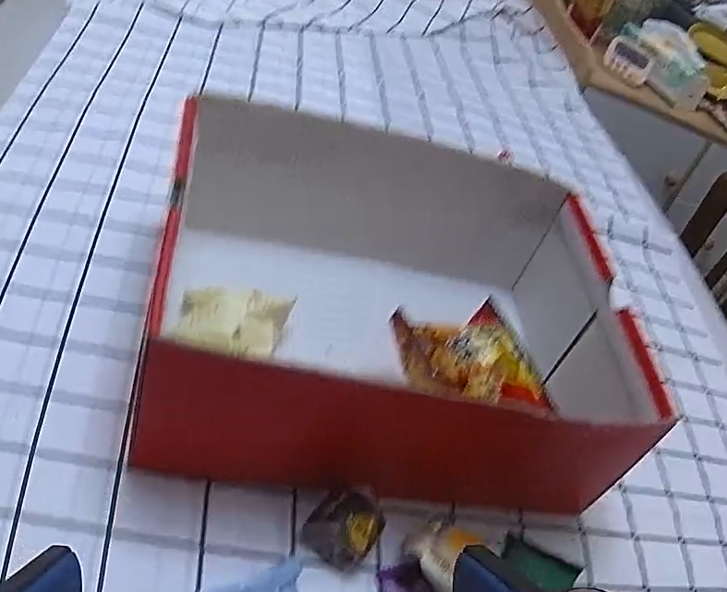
What distance separates pixel (552, 539) from the camera? Answer in millimetres. -> ~396 mm
What distance separates pixel (30, 390) from the camera? Answer in millimetres. -> ~346 mm
What distance separates pixel (42, 400) from the camera? Answer in millimetres. -> ~344 mm
